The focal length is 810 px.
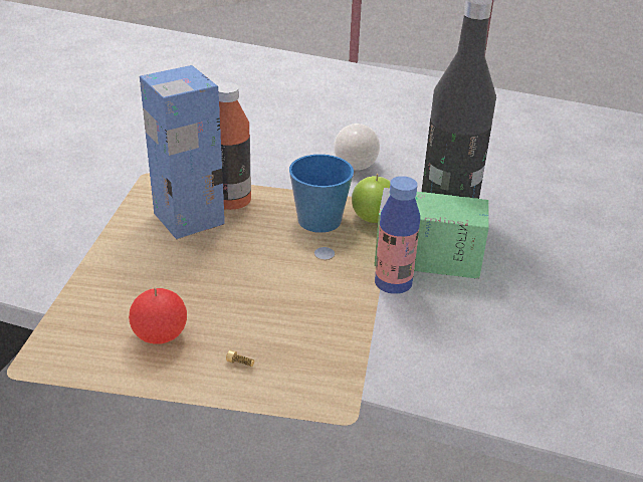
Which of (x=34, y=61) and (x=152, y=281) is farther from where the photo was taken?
(x=34, y=61)

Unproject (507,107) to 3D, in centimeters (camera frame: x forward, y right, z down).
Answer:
(136.5, 31.8, -22.7)

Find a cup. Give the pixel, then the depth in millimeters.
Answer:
(320, 200), 1006 millimeters

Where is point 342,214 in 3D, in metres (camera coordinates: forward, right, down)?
(1.046, 0.027, -0.034)

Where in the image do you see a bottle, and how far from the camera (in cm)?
[462,112], 94.2 cm

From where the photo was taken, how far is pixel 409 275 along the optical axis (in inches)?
36.98

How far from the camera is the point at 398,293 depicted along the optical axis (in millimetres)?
948

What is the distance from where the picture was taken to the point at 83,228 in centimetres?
103.6

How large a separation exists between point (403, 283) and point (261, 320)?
17.1 cm

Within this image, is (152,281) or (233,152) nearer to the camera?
(152,281)

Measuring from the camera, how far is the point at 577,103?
1.388m

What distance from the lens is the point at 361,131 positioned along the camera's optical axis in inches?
44.83

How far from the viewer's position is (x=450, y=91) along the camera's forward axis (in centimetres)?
94.1

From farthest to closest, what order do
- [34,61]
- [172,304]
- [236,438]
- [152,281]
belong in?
[236,438] → [34,61] → [152,281] → [172,304]

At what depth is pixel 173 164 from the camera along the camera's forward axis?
961mm

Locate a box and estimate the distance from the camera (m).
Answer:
(448, 234), 0.945 m

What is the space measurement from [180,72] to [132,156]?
26.0 cm

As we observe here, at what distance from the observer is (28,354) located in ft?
2.784

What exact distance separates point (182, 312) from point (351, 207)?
1.085ft

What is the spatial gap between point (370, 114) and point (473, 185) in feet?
1.192
